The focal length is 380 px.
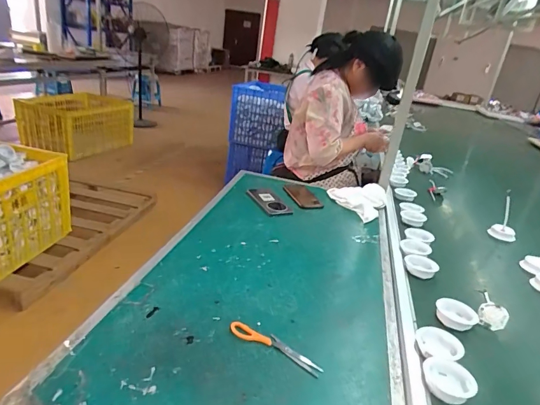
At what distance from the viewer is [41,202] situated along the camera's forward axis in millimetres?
1742

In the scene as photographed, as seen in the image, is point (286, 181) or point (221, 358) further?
point (286, 181)

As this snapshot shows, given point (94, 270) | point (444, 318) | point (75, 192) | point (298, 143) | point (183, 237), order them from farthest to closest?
point (75, 192), point (94, 270), point (298, 143), point (183, 237), point (444, 318)

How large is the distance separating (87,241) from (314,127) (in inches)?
53.08

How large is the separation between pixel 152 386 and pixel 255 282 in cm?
28.8

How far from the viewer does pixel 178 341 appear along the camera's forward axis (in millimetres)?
595

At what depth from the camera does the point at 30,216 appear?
1.691 m

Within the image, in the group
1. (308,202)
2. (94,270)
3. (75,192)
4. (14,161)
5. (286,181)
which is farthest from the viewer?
(75,192)

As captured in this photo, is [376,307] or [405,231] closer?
[376,307]

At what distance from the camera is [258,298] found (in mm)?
704

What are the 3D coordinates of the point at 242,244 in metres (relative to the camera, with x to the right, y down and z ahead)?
(-0.065, 0.099, 0.886)

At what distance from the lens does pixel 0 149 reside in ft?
5.742

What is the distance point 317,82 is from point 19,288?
58.82 inches

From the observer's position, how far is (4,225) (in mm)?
1557

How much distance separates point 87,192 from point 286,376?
230.5cm

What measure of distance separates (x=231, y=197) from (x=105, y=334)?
1.997 ft

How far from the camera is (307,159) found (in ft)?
4.631

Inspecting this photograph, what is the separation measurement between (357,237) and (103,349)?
2.150 ft

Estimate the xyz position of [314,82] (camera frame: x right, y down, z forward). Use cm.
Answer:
(17.0, -45.4, 143.1)

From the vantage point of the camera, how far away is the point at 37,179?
1.693 meters

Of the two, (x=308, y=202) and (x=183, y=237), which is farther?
(x=308, y=202)

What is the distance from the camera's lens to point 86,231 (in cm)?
201.0

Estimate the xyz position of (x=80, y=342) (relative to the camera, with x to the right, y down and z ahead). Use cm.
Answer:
(-28.2, 20.8, 56.4)
